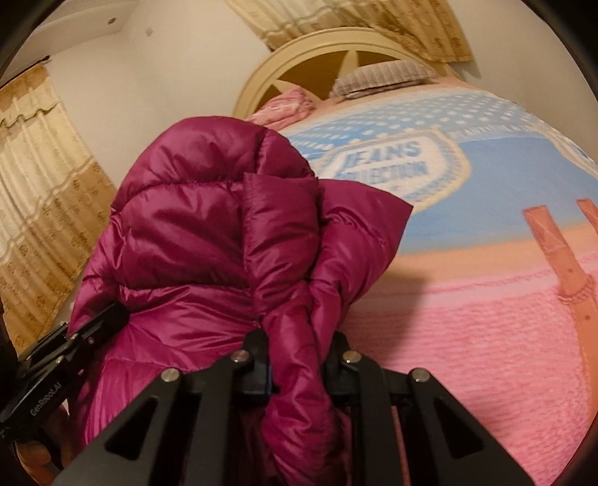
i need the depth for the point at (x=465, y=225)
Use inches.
It's roughly 8.1 in from the lens.
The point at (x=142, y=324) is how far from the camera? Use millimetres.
Depth: 124 mm.
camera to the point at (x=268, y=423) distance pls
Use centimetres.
Its depth is about 6.4 cm.
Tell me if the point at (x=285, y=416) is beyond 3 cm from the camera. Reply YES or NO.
YES
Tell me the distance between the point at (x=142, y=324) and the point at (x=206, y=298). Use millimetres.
Straight line: 56 mm.
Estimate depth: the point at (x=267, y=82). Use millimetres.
Around 1373 mm.
